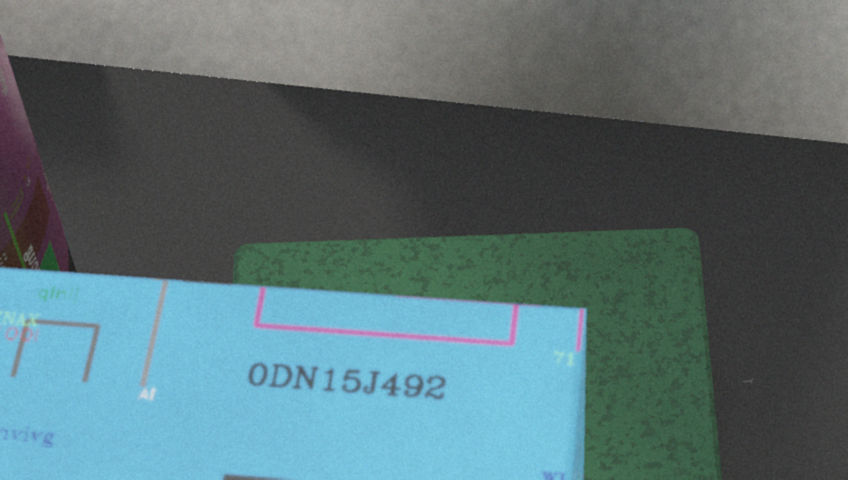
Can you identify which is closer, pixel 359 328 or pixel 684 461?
pixel 359 328

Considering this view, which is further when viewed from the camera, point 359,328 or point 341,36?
point 341,36

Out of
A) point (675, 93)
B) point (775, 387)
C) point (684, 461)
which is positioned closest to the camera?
point (684, 461)

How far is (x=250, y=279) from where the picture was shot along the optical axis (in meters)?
0.43

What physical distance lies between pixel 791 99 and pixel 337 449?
240 mm

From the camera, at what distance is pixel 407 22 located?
487mm

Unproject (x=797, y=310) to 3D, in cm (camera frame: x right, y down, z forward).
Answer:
(8.0, 1.5, 47.1)

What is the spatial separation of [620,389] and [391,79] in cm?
11.9

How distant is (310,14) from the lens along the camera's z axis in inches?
19.33

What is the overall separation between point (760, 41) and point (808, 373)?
72 mm

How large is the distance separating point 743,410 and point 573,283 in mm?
54

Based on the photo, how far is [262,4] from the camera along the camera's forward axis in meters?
0.49

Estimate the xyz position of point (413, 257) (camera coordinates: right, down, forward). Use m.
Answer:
(-0.002, 0.003, 0.435)

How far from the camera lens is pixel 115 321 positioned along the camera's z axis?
28.5 centimetres

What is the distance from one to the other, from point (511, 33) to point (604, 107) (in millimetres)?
31

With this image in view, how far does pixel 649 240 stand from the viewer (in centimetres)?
43.5

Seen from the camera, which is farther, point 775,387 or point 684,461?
point 775,387

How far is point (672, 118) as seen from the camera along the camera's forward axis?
0.50 m

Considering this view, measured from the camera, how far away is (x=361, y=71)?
1.656 feet

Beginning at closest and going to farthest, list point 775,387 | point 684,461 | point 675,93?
1. point 684,461
2. point 775,387
3. point 675,93

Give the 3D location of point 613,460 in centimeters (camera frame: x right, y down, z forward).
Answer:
(3.5, 4.1, 40.7)

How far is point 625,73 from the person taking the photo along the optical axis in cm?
48.9

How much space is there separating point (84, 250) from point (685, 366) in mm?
146
